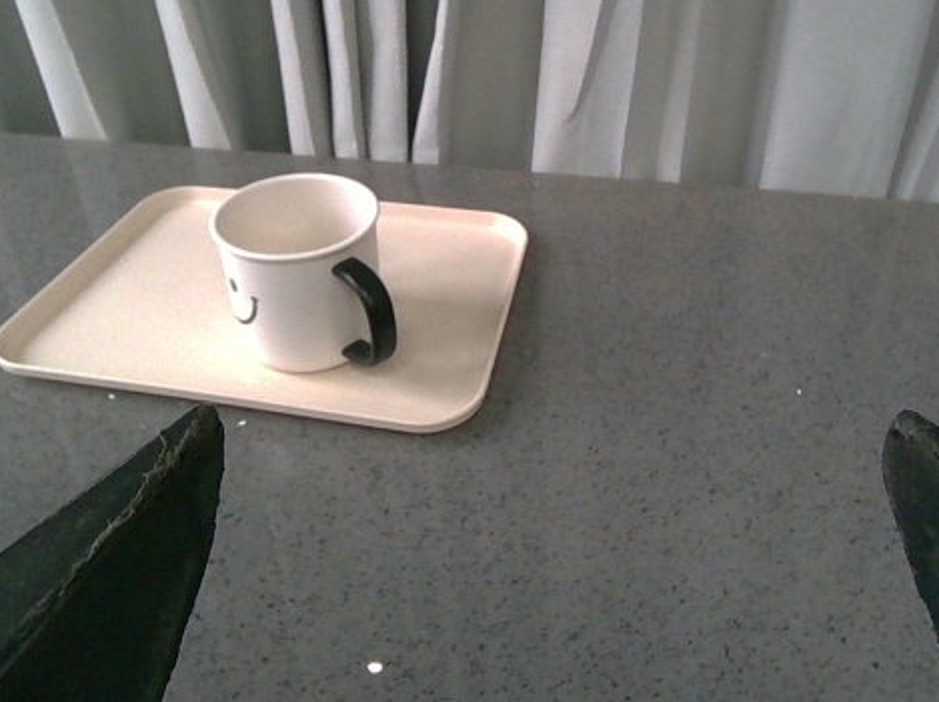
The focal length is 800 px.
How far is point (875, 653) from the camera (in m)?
0.323
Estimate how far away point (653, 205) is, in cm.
64.5
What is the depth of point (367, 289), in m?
0.422
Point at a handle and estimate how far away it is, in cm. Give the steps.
Pixel: (365, 353)
Edges: (360, 261), (372, 364)
Apparent size = √((372 − 360)² + (364 − 261)²) = 104 px
Physical size ≈ 5.8 cm
Depth = focal length × physical size / apparent size = 800 × 5.8 / 104 = 44.6 cm
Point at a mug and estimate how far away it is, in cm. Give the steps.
Pixel: (295, 235)
Edges: (288, 175), (316, 369)
Apparent size = √((316 − 288)² + (369 − 175)²) = 196 px
Physical size ≈ 11.8 cm
Depth = focal length × physical size / apparent size = 800 × 11.8 / 196 = 48.2 cm
